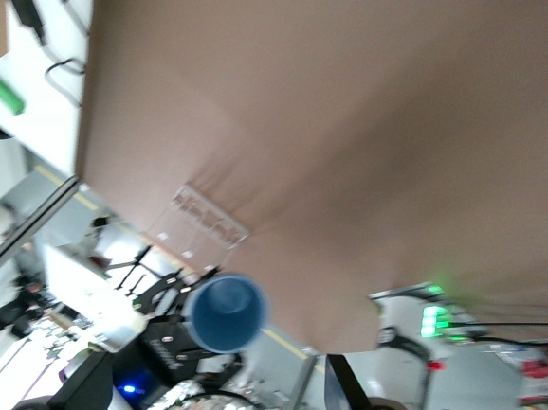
**narrower than 12 centimeters, the rack at (210, 216)?
(A) Yes
(B) No**
B

**How far away does the rack at (210, 216) sit from the point where this was shot?
(A) 26.6 centimeters
(B) 221.6 centimeters
(C) 109.3 centimeters
(D) 53.9 centimeters**
C

